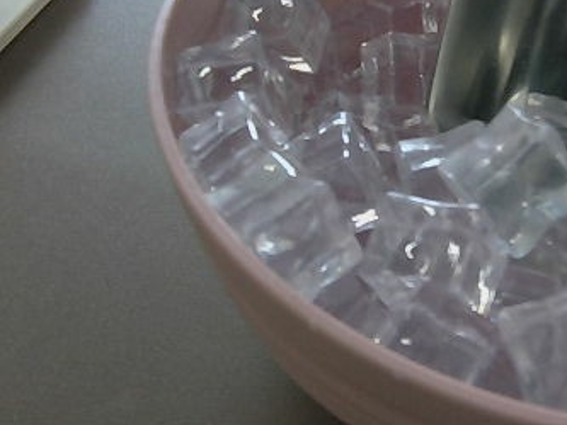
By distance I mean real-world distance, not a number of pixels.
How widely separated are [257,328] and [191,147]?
0.145 feet

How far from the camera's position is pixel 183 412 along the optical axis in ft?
0.77

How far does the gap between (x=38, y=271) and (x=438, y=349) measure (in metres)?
0.15

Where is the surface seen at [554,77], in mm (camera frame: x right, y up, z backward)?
(73, 36, -206)

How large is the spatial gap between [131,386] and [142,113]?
117mm

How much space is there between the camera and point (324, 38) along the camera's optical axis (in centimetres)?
24.2

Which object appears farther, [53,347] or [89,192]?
[89,192]

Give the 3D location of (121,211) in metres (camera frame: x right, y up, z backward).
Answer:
(-0.055, 0.001, -0.282)

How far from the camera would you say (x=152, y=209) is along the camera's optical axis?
0.928 ft

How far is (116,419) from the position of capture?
23.2 cm

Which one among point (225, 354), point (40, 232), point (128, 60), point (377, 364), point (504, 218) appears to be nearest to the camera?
point (377, 364)

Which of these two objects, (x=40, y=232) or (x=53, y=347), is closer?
(x=53, y=347)

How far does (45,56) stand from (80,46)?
15mm

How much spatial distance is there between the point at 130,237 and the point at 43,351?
4.7 centimetres

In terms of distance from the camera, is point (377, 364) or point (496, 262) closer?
point (377, 364)

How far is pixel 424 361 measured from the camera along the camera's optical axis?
16.1 cm

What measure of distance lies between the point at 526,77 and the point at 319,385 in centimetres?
10.4

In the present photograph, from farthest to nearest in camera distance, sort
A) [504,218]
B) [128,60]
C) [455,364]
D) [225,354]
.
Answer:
[128,60] → [225,354] → [504,218] → [455,364]

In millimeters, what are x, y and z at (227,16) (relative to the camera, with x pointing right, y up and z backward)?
(-16, 55, -221)

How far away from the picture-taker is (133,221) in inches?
10.99

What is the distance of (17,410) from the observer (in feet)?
0.77

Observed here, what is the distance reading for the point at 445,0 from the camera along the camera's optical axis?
25.6cm

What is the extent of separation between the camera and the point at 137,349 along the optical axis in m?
0.25
